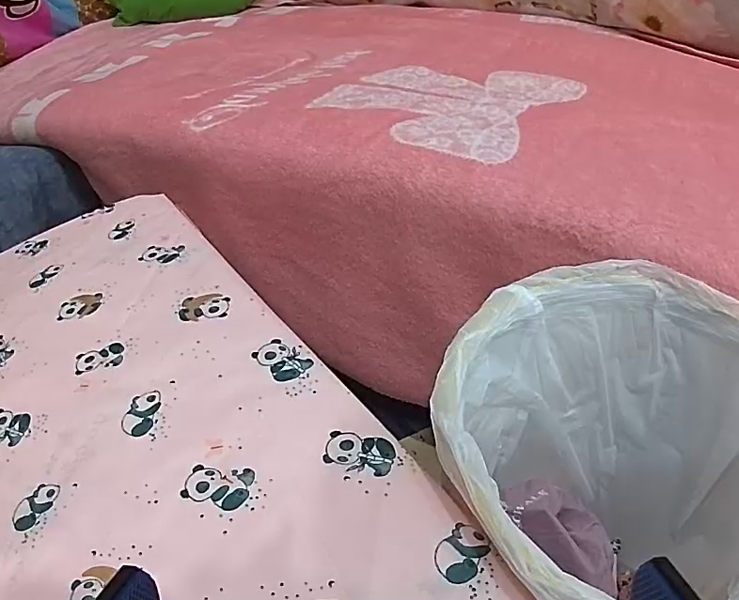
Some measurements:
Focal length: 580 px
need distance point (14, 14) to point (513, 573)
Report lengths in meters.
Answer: 1.167 m
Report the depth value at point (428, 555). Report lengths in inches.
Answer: 8.6 in
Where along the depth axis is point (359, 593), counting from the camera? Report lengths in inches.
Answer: 8.2 in
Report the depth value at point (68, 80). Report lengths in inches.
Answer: 29.8 in
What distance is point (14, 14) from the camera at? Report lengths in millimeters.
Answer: 840 mm
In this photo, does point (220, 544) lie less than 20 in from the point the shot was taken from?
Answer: yes
